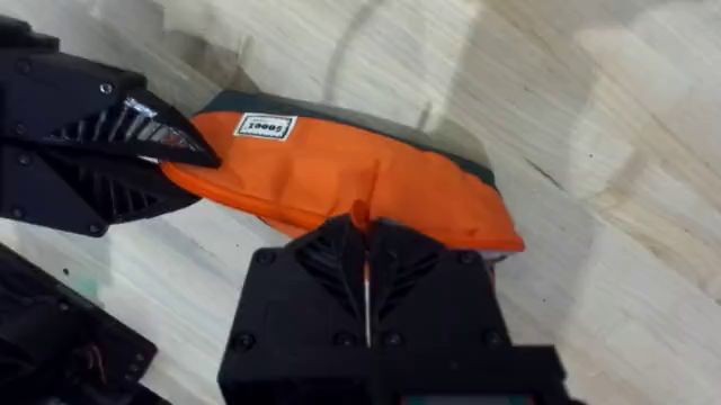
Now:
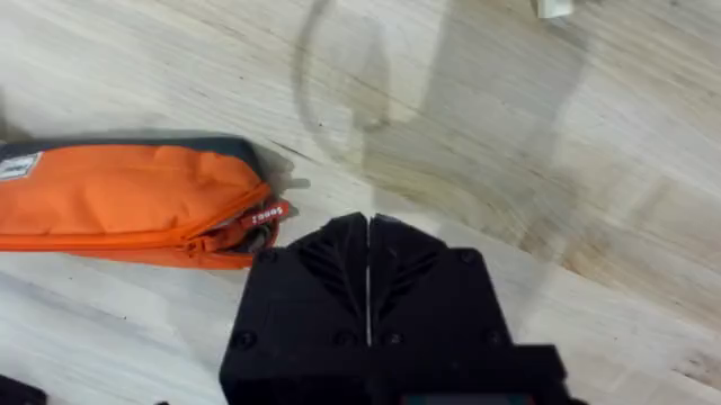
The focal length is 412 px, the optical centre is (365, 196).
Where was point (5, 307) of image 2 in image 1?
[153, 257]
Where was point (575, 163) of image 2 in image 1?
out of view
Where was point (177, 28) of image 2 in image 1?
[478, 23]
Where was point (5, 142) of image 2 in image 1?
[231, 96]
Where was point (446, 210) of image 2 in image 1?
[688, 272]
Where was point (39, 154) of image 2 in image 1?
[294, 119]
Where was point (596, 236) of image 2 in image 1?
out of view
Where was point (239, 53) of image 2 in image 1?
[535, 63]
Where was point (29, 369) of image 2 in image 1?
[151, 322]
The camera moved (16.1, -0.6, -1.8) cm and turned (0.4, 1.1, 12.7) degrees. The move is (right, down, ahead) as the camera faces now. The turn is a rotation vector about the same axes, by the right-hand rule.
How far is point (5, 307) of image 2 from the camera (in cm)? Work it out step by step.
Match in image 1: (153, 257)
Lens distortion: small
With the camera's turn undone = (153, 257) rotated by (-0.4, -1.1, -12.7) degrees = (162, 307)
Parallax in x = 162 − 5 = 157 px
Pixels from centre = 162 − 365 = -203 px
Depth = (focal length × move right − pixels from centre × move ahead) ÷ parallax = (412 × 16.1 − (-203) × (-1.8)) ÷ 157 = (6633.2 − 365.4) ÷ 157 = 6267.8 ÷ 157 = 39.9 cm
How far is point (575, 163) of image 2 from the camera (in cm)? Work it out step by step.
Match in image 1: out of view, so can't triangulate
Estimated depth ≈ 27.5 cm
